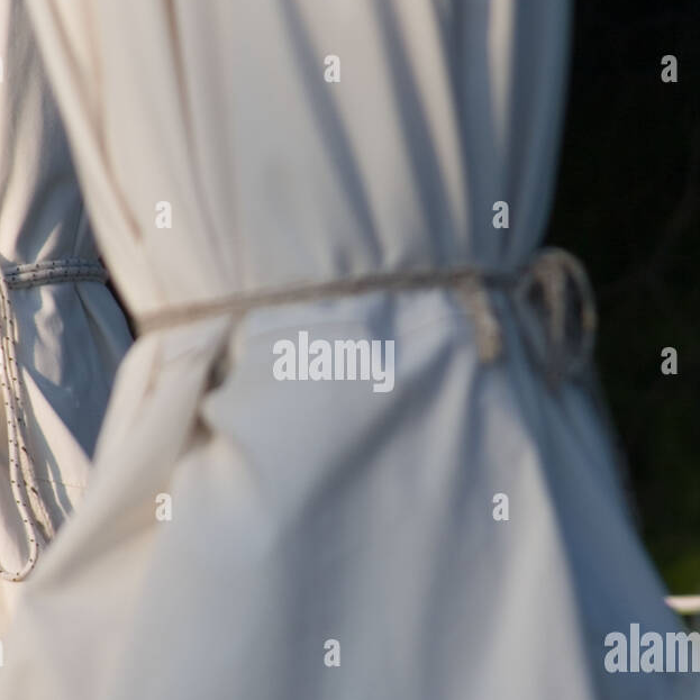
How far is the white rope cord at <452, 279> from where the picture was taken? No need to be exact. 1.6 m
